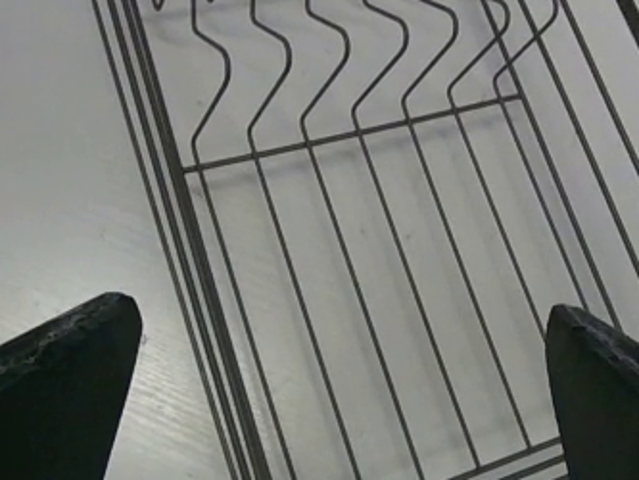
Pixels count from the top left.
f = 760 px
What distance separates the point at <96, 240> from the camera?
[A] 40 cm
[B] 76 cm
A
Which is nearer to us in this shot, the point at <626, 191> or the point at <325, 377>?
[A] the point at <626, 191>
[B] the point at <325, 377>
B
Camera-to-point at <142, 83> range?
[A] 44 cm
[B] 19 cm
[C] 29 cm
[D] 66 cm
A
Depth estimate for the point at <229, 54>, please.
[A] 12 cm
[B] 23 cm
[C] 45 cm
C
Tell me the distance between the camera and the point at <0, 390>.
[A] 35 cm
[B] 10 cm
[C] 19 cm
B
